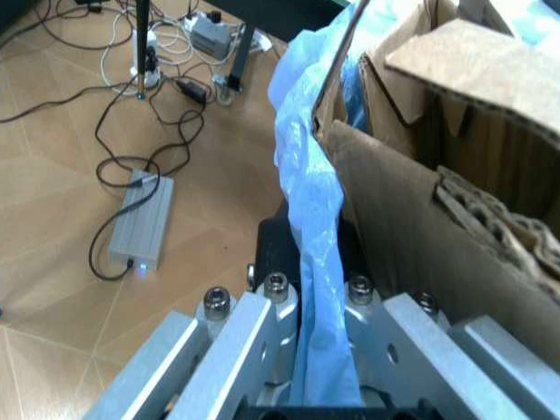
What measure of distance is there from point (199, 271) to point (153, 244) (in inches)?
5.78

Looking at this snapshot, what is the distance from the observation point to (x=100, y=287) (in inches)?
30.81

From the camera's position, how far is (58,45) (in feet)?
3.816

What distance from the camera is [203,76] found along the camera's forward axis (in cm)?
138.1

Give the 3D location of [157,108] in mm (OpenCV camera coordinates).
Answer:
(-497, -308, 1185)

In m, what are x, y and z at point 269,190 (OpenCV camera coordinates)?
(-0.044, -0.056, 1.180)

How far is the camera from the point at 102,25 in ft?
4.315

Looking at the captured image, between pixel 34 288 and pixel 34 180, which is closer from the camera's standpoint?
pixel 34 288

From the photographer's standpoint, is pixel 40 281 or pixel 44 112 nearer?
pixel 40 281

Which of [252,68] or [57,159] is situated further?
[252,68]

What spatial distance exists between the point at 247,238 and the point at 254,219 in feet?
0.250

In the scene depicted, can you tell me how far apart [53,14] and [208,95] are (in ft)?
2.280

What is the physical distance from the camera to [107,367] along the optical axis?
0.701 meters

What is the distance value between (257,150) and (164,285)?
0.604 m

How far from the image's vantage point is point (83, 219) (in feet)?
2.806

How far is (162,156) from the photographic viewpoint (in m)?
1.071

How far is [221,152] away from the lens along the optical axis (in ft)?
3.906

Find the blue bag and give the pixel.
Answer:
(311, 228)
